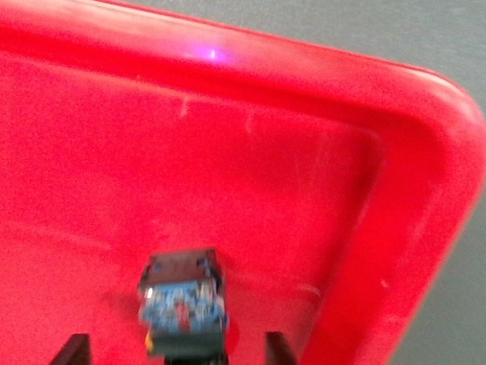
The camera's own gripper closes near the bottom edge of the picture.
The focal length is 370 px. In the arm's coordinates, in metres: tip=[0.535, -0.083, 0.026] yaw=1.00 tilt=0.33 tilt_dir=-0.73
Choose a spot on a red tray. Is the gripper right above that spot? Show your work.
Red tray: at (78, 136)
Where the gripper would land: (178, 361)
Error right in the picture: about -0.041 m
Error up in the picture: about 0.095 m
Picture right, in the arm's axes = (cos(yaw), sin(yaw)) = (cos(1.00), sin(1.00)) = (0.540, 0.841)
Picture up, in the arm's axes = (-sin(yaw), cos(yaw)) = (-0.841, 0.540)
Move = error right * picture right + error up * picture up = -0.041 * (0.540, 0.841) + 0.095 * (-0.841, 0.540) = (-0.102, 0.017) m
Goal = tip + move = (0.535, -0.083) + (-0.102, 0.017) = (0.433, -0.066) m
Length of the move = sqrt((-0.102)^2 + 0.017^2) = 0.103 m
Lined up (within 0.02 m)? 0.103 >= 0.02, so no
